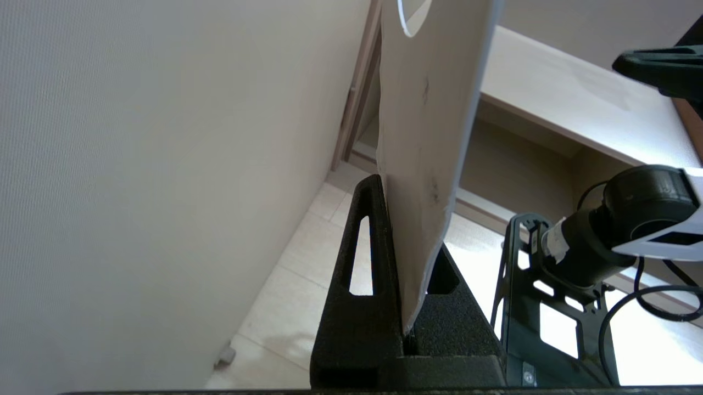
<question>So how much further back is the spot at pixel 350,75 than the spot at pixel 138,285, then?
1) 20 in
2) 14 in
3) 30 in
4) 9 in</question>
<answer>1</answer>
<question>How far is the spot at pixel 644,350 from where the picture was taken?
1) 26 in
2) 39 in</question>
<answer>2</answer>
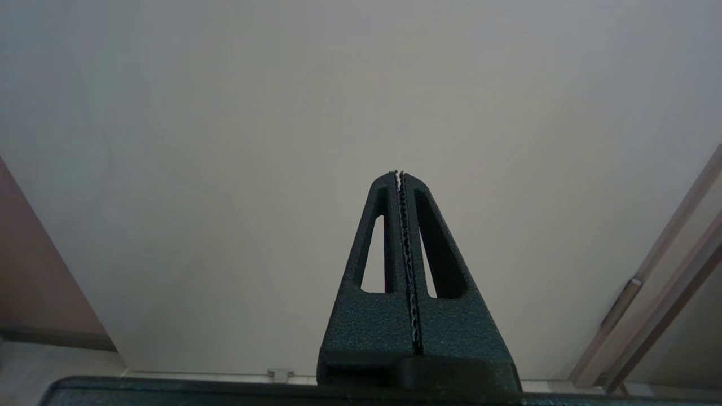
<question>How far is the spot at pixel 145,133 from where the picture was taken?
1) 4 in
2) 2 in
3) 8 in
4) 18 in</question>
<answer>4</answer>
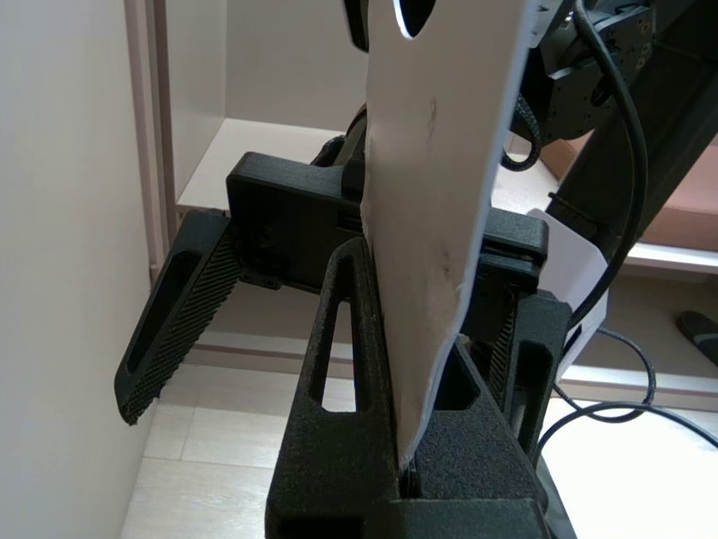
<question>How far is the spot at pixel 704,96 from where the picture was taken?
1) 20 in
2) 13 in</question>
<answer>2</answer>
